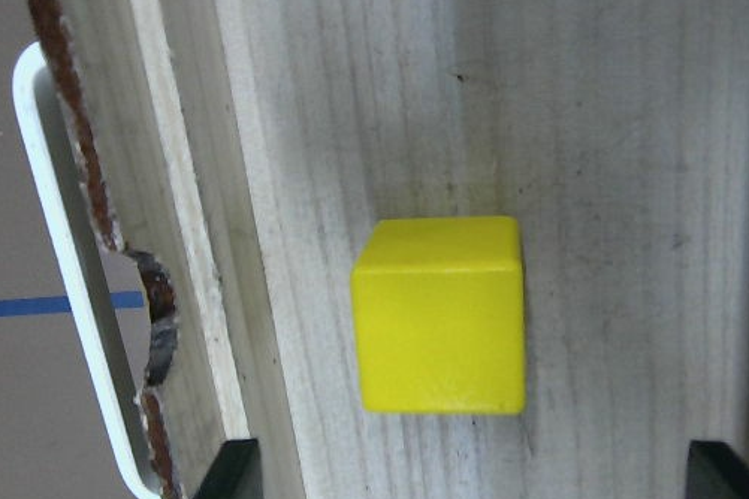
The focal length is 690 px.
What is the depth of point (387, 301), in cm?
19.7
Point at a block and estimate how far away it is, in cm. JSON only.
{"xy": [435, 281], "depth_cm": 19.4}
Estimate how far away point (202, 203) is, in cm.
20.8
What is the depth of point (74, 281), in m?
0.222
